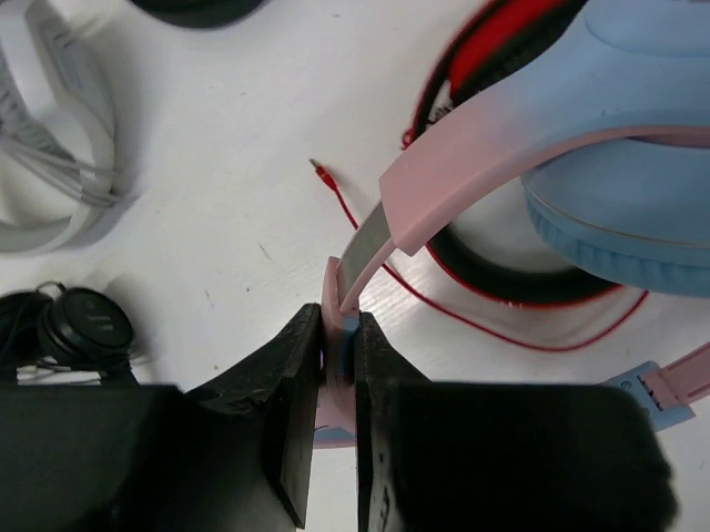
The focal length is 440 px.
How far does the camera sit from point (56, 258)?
1.326 ft

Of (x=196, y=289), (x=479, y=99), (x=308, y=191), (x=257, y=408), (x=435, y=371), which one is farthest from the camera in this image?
(x=196, y=289)

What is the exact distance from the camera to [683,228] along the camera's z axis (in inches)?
3.29

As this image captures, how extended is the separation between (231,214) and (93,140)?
0.117 m

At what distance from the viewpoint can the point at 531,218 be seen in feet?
0.390

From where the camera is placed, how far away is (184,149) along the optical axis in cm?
36.1

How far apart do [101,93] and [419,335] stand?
0.314 m

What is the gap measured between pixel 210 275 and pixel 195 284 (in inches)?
0.63

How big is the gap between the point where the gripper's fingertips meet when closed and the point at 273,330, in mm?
205

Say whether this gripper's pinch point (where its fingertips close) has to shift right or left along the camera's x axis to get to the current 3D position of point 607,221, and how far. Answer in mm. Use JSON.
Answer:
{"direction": "right", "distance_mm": 59}

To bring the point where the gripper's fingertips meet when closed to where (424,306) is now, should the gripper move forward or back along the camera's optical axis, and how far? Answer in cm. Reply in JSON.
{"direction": "forward", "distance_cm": 16.1}

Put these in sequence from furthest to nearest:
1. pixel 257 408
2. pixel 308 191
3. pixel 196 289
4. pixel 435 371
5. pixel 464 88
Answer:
pixel 196 289
pixel 308 191
pixel 435 371
pixel 464 88
pixel 257 408

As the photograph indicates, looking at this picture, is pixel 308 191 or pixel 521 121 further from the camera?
pixel 308 191

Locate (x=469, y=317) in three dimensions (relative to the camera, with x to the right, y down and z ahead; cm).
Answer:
(7.9, 3.3, 30.1)

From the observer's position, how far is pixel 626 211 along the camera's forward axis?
0.284ft

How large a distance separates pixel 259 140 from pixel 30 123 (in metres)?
0.157

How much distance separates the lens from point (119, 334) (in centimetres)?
36.0

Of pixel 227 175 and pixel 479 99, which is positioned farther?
pixel 227 175

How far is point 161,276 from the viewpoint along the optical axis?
1.219 feet

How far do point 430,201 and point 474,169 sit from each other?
11 millimetres

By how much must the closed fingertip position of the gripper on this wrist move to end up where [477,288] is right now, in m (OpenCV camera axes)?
(0.080, -0.005, 0.113)

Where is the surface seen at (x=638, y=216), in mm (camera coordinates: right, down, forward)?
(56, -11, 86)

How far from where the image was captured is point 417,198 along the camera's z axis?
9.7cm

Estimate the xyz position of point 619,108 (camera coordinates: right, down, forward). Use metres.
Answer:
(0.047, -0.029, 0.076)

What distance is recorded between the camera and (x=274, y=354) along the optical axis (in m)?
0.102

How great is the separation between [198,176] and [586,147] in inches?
12.94

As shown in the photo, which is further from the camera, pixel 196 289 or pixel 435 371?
pixel 196 289
